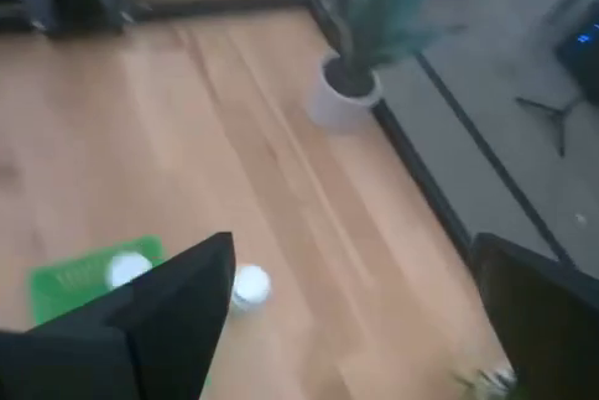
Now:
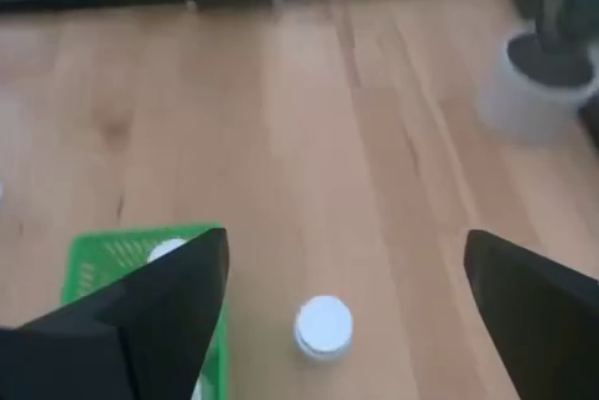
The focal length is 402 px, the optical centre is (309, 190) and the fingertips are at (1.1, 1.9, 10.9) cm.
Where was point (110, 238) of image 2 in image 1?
[64, 268]
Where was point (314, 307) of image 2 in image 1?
[244, 275]
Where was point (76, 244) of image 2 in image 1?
[31, 279]
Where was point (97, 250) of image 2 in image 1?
[50, 281]
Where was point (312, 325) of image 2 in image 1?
[245, 287]
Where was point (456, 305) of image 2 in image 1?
[325, 259]
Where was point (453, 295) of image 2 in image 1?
[321, 251]
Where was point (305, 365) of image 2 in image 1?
[236, 318]
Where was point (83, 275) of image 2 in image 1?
[43, 304]
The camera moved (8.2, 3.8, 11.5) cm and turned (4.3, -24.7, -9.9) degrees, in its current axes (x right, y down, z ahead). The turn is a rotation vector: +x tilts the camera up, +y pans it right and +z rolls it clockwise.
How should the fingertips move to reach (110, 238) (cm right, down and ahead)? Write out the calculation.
In image 1: (64, 268)
Lens distortion: small
With the camera's turn undone = (64, 268) rotated by (-4.3, 24.7, 9.9) degrees = (249, 262)
Disparity in x = 249 - 110 = 139 px
Pixels from centre = 249 - 309 = -60 px
Depth = (focal length * move right - pixels from centre * move ahead) / disparity = (402 * 8.2 - (-60) * 11.5) / 139 = (3296.4 - (-690)) / 139 = 3986.4 / 139 = 28.7 cm
Right of the camera = (x - centre x) * depth / focal length = (110 - 309) * 28.7 / 402 = -14.2 cm
Down from the camera = (y - centre y) * depth / focal length = (238 - 190) * 28.7 / 402 = 3.4 cm
From the fingertips = (right, down, depth) - fingertips = (-14.2, 3.4, 28.7) - (1.1, 1.9, 10.9) = (-15.3, 1.5, 17.8) cm
If I closed now, would that point be between the fingertips? no
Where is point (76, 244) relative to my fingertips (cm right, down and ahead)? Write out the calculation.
In image 1: (31, 279)
Lens distortion: small
With the camera's turn undone = (31, 279) rotated by (-4.3, 24.7, 9.9) degrees = (225, 265)
Disparity in x = 225 - 76 = 149 px
Pixels from centre = 225 - 309 = -84 px
Depth = (focal length * move right - pixels from centre * move ahead) / disparity = (402 * 8.2 - (-84) * 11.5) / 149 = (3296.4 - (-966)) / 149 = 4262.4 / 149 = 28.6 cm
Right of the camera: about -16.7 cm
Down from the camera: about 3.9 cm
From the fingertips = (right, down, depth) - fingertips = (-16.7, 3.9, 28.6) - (1.1, 1.9, 10.9) = (-17.8, 2.0, 17.7) cm
If I closed now, would that point be between the fingertips? no
